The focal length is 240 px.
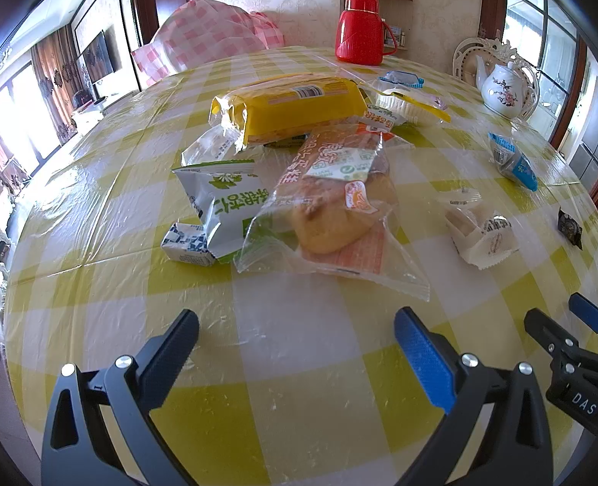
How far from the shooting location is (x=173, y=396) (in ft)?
0.28

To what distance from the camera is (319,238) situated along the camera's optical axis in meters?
0.11

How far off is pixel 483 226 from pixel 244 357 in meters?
0.16

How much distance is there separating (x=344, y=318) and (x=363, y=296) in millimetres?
16

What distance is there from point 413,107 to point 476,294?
184 millimetres

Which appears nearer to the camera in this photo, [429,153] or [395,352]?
[395,352]

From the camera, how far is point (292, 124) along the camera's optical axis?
0.14 metres

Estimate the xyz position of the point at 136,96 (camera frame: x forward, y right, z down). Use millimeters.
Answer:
(434, -440, -401)

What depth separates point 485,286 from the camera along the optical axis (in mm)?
121

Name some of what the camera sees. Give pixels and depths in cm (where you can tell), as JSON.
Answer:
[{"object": "pink-checked cover", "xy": [206, 40]}, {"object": "small blue-white carton", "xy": [184, 246], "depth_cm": 12.3}, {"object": "white wrapped cake", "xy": [481, 234], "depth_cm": 11.5}, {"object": "clear bread bag", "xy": [332, 208]}, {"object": "green-and-white packet", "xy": [225, 200], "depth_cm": 11.7}, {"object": "long yellow pack", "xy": [293, 105], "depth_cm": 13.9}]

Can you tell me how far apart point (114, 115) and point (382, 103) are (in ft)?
1.81

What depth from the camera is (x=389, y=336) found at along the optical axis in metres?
0.11

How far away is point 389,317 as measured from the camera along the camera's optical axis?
0.11m

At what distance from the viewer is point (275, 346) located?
0.348ft

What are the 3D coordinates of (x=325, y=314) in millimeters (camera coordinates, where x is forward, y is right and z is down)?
(116, 14, 37)

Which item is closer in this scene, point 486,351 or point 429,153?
point 486,351

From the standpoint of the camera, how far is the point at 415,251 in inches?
5.44
